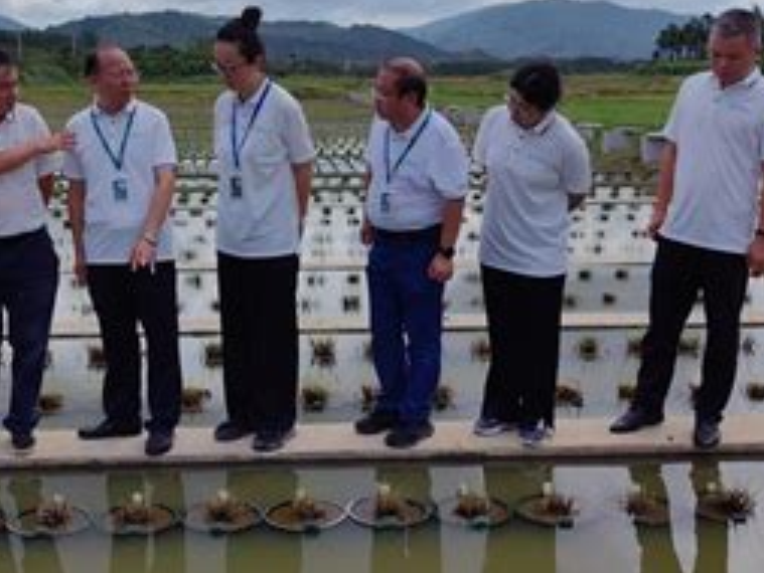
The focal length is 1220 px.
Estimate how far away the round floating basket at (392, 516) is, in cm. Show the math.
Edge pixels: (347, 511), (435, 513)
Real size ≈ 34.2 cm
Size in the image = √((435 − 347)² + (513 − 511)²) = 88 px
Depth = focal length × real size / size in the image = 1220 × 34.2 / 88 = 474.1 cm
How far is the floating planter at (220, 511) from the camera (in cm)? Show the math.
Edge pixels: (186, 515), (262, 515)
Real size ≈ 29.8 cm
Size in the image = 262 − 186 = 76 px
Depth = focal length × real size / size in the image = 1220 × 29.8 / 76 = 478.4 cm
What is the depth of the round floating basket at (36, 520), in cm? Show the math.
Edge pixels: (9, 525), (93, 520)
Real size ≈ 32.9 cm
Size in the image = √((93 − 9)² + (525 − 520)²) = 84 px
Depth = focal length × real size / size in the image = 1220 × 32.9 / 84 = 477.8 cm
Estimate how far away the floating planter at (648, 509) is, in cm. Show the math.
Edge pixels: (622, 507), (668, 507)
Real size ≈ 18.1 cm
Size in the image = 668 − 622 = 46 px
Depth = focal length × real size / size in the image = 1220 × 18.1 / 46 = 480.0 cm
